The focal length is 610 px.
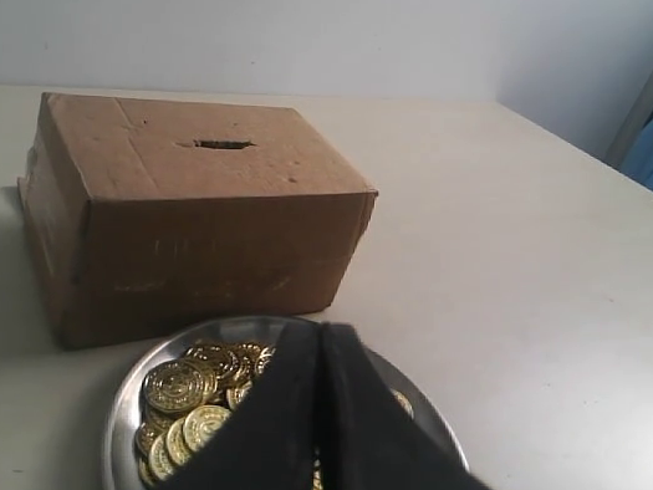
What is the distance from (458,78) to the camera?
3.315 feet

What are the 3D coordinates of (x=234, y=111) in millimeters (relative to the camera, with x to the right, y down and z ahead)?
(-70, -101, 457)

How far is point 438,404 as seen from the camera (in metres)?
0.42

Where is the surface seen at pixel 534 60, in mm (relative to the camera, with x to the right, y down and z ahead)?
(373, -333, 1093)

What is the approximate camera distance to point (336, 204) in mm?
398

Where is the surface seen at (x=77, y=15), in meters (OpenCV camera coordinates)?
(-0.255, -0.235, 0.616)

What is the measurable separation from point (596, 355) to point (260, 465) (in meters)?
0.51

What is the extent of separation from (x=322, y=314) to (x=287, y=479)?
0.39 metres

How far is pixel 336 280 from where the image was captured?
44.6cm

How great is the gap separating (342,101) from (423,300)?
445 mm

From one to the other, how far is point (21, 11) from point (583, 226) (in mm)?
655

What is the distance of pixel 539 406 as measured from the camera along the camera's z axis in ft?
1.46

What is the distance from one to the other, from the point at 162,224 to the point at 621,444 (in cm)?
34.2

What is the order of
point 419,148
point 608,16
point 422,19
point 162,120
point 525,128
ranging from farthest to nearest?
point 608,16, point 525,128, point 422,19, point 419,148, point 162,120

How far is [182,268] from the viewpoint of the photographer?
1.191 ft

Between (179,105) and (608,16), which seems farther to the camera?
(608,16)

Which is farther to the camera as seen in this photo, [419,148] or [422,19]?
[422,19]

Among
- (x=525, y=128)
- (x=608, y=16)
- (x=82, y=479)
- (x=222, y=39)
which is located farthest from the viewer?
(x=608, y=16)

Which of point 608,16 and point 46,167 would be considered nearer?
point 46,167

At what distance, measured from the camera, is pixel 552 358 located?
496 millimetres

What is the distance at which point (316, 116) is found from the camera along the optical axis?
2.597 ft

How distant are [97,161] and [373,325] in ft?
0.76

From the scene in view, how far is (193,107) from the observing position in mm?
440
